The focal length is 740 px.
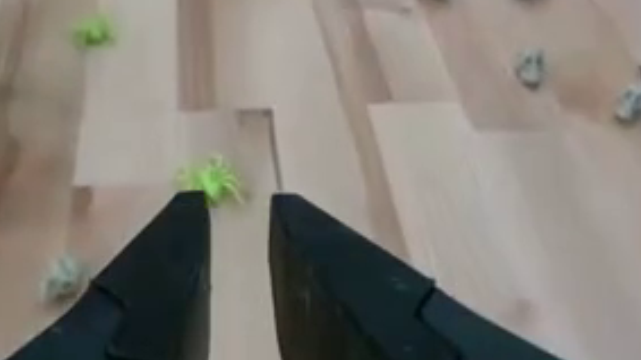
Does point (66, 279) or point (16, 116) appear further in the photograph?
point (16, 116)

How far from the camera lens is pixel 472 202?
313mm

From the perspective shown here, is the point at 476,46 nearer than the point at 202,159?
No

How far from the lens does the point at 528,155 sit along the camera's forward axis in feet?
1.095

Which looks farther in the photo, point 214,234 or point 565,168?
point 565,168

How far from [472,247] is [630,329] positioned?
0.184 ft

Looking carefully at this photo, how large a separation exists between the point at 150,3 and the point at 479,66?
0.567 ft

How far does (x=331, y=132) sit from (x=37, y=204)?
5.17 inches

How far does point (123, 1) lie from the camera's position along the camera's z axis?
15.24 inches

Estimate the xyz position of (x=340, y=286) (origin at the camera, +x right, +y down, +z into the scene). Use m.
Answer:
(0.002, 0.011, 0.079)

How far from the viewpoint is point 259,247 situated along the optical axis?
0.939ft

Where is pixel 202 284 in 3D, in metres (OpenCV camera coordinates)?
(-0.013, 0.011, 0.078)

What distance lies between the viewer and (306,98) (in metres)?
0.346

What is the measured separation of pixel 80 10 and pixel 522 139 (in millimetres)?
231

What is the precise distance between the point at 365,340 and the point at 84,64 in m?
0.311

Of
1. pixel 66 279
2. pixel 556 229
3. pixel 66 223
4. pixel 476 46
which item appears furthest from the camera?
pixel 476 46

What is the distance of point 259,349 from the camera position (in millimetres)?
258

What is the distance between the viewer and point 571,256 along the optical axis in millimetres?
299

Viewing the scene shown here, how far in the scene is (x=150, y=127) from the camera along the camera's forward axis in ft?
1.062

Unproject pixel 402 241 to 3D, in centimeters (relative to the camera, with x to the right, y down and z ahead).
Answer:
(2.9, 2.3, 29.6)

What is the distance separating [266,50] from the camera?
367 millimetres

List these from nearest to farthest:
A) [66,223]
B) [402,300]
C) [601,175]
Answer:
1. [402,300]
2. [66,223]
3. [601,175]

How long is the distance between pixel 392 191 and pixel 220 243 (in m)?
0.075
